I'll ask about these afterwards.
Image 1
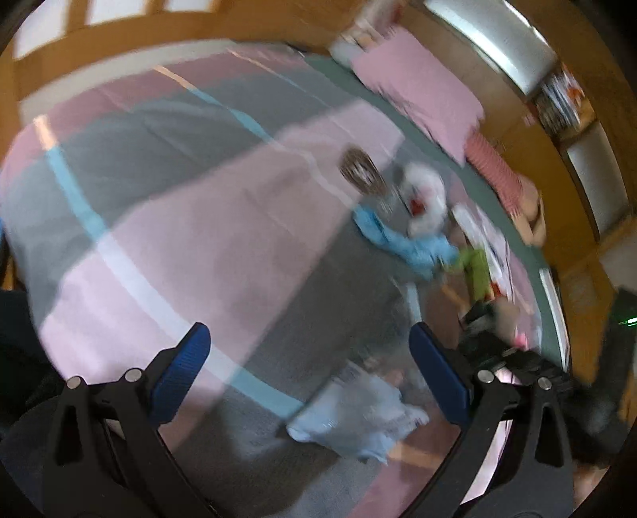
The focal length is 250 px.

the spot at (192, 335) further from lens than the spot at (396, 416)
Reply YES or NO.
NO
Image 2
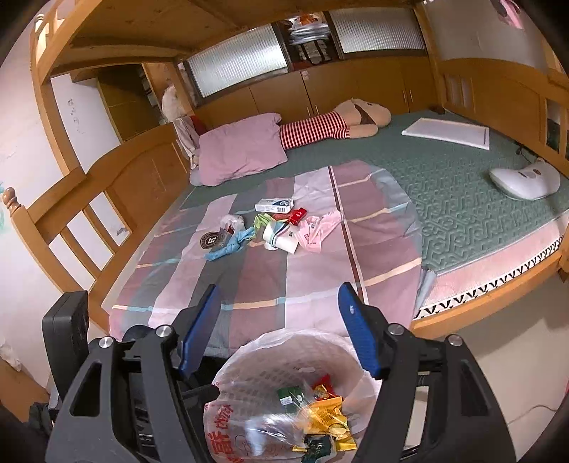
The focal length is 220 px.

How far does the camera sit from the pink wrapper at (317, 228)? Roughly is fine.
The depth is 0.53 m.
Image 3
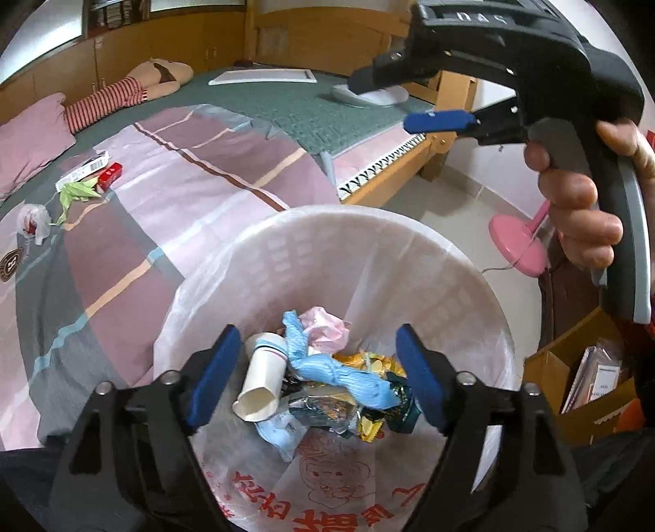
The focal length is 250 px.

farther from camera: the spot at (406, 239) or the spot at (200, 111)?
The spot at (200, 111) lies farther out.
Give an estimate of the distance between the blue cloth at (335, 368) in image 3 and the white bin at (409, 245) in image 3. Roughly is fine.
0.14 m
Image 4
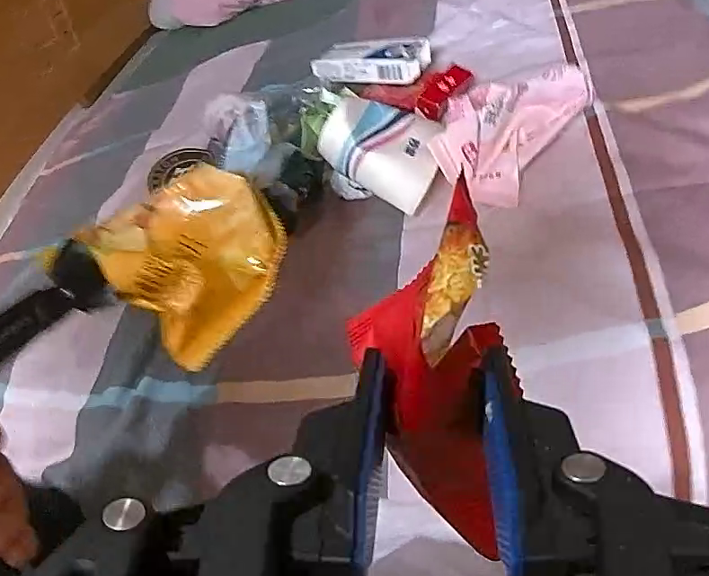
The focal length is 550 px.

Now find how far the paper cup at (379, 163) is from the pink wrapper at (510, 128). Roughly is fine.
~0.09 m
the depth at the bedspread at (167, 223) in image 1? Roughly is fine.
About 0.16 m from the camera.
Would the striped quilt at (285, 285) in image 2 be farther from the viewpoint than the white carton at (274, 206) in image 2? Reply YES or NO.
NO
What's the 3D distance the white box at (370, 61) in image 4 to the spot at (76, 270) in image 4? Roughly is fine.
Estimated: 0.35 m.
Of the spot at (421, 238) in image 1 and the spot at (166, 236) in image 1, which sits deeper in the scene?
the spot at (421, 238) in image 1
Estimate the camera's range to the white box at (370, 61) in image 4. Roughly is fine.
Close to 0.49 m.
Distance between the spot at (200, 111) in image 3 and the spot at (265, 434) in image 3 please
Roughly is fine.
Roughly 0.71 m.
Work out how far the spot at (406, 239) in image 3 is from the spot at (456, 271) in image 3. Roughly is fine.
That's roughly 0.05 m.
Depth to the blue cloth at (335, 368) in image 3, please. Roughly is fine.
It's 0.24 m away.
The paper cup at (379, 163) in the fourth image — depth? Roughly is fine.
About 0.37 m.
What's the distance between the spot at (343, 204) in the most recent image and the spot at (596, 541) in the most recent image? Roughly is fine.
Approximately 0.38 m.
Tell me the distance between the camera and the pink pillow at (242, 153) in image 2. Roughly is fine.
Maybe 1.10 m.
